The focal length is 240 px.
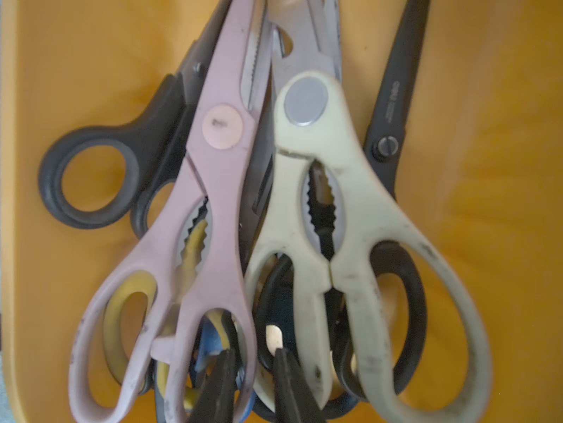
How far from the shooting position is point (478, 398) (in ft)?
0.247

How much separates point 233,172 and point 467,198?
97 millimetres

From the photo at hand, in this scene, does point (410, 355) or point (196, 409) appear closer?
point (196, 409)

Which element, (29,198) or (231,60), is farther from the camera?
(231,60)

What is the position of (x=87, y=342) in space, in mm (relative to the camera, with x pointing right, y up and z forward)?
(-79, -50, 87)

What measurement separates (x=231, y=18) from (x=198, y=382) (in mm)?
137

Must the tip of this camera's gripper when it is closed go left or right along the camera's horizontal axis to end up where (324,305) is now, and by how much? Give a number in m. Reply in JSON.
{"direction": "right", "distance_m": 0.025}

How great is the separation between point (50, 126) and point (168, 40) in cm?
6.4

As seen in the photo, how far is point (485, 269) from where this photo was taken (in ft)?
0.307

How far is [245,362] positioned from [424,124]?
0.121 m

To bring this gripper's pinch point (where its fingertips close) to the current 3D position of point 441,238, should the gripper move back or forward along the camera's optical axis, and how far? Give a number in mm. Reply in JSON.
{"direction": "forward", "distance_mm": 21}

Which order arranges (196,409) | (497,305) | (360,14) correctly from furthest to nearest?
(360,14) → (497,305) → (196,409)

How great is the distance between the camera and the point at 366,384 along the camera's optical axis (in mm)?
82

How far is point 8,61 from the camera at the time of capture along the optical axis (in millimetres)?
60

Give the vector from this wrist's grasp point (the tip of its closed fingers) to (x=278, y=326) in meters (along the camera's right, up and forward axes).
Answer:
(0.008, 0.008, 0.006)

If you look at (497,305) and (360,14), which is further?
(360,14)

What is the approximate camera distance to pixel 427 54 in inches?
4.31

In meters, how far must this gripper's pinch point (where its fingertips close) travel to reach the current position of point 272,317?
0.014

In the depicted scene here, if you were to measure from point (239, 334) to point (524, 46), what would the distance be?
14.3cm

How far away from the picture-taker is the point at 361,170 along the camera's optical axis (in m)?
0.083

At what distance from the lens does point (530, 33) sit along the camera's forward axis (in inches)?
3.71

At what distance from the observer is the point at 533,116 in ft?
0.292

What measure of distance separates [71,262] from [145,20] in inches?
3.79

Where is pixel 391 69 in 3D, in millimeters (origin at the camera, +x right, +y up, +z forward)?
(43, 52, 102)

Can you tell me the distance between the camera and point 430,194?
11.5 cm

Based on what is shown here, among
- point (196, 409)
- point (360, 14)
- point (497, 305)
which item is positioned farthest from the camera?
point (360, 14)

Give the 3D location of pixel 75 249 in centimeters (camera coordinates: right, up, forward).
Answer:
(-8.2, -1.4, 8.5)
